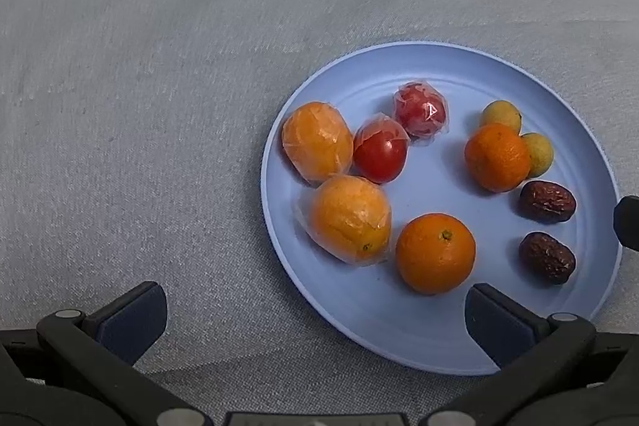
> Is it left or right that the small orange at (437, 249) needs to move in order to be horizontally centred in the image?
left
> Check this for me: is the small orange at (437, 249) wider than 7.9 centimetres? (yes/no)
no
